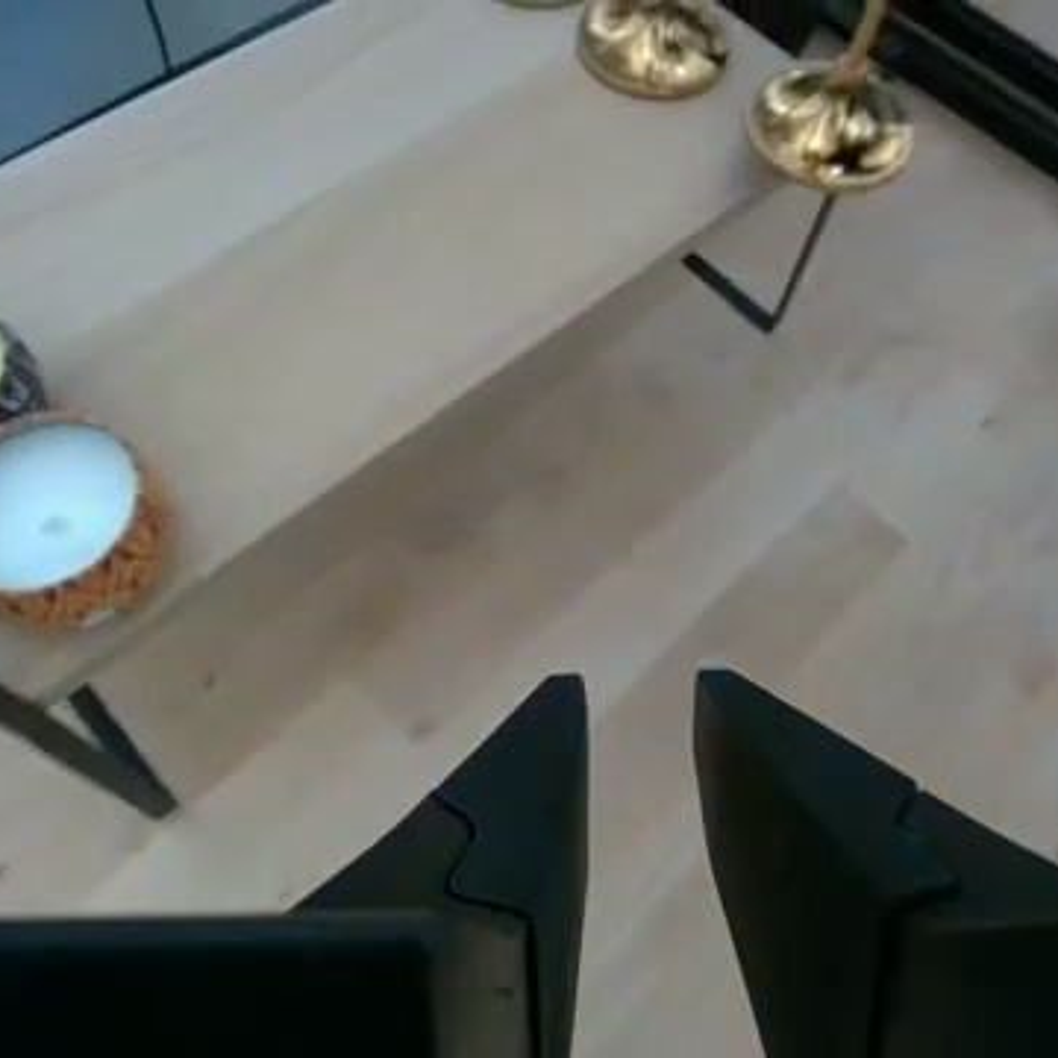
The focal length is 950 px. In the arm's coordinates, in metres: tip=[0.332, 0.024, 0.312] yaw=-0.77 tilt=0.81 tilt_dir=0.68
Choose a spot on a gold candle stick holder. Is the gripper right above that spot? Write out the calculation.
Gold candle stick holder: pixel (827, 121)
Spot straight below the gripper: (475, 922)
Gap right in the image ≈ 0.120 m
Gap up in the image ≈ 0.280 m
Image right, in the arm's axes = (cos(yaw), sin(yaw)) = (cos(-0.77), sin(-0.77)) = (0.718, -0.696)
Image up, in the arm's axes = (-sin(yaw), cos(yaw)) = (0.696, 0.718)
Move = gap right × image right + gap up × image up = 0.120 × (0.718, -0.696) + 0.280 × (0.696, 0.718) = (0.281, 0.118) m
Goal = tip + move = (0.332, 0.024) + (0.281, 0.118) = (0.613, 0.142) m
Distance to move = √(0.281² + 0.118²) = 0.305 m
Lined up (within 0.02 m)? 0.305 ≥ 0.02, so no
